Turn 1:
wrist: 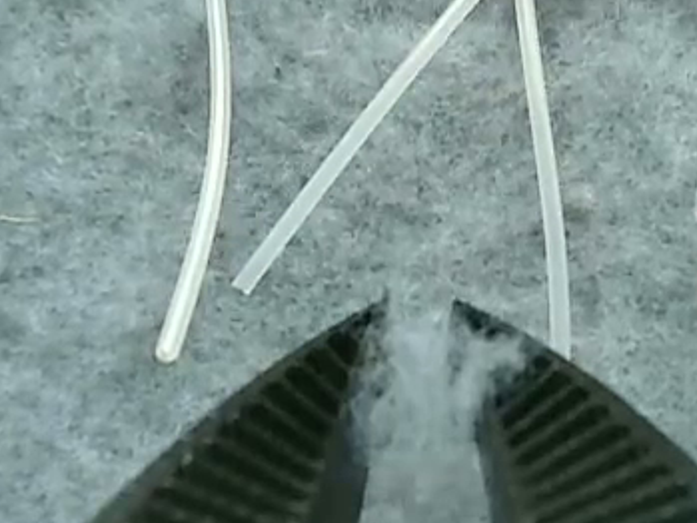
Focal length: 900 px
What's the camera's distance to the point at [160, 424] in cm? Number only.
15.1

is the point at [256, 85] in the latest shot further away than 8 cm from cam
Yes

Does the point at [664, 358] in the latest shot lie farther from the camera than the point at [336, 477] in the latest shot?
Yes

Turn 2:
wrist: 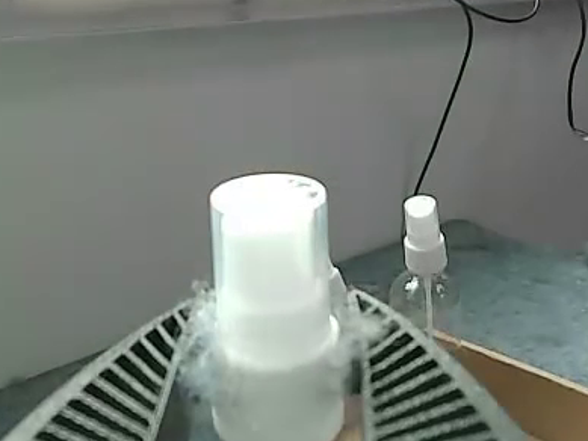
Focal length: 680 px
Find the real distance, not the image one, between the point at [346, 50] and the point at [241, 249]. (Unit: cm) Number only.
56.6

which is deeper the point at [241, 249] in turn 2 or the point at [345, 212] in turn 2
point at [345, 212] in turn 2

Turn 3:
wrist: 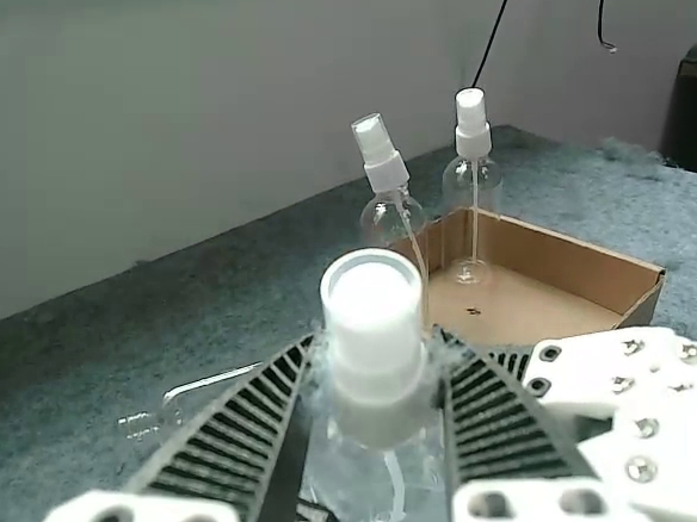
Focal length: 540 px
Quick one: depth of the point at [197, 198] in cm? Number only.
61.2

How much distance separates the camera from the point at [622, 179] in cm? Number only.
70.0

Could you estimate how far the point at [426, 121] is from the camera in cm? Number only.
78.9

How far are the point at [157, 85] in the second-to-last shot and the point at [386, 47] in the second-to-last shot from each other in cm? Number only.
26.2

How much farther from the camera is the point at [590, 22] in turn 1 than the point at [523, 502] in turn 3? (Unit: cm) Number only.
7.4

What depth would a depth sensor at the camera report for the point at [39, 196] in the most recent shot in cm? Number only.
50.3

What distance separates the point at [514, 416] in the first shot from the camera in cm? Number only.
11.1

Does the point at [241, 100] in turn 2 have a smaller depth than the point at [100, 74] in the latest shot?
No

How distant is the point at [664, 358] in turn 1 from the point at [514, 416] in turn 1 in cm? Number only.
4.3

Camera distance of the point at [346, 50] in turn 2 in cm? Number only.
64.7

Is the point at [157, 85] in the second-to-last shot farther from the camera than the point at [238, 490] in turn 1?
Yes

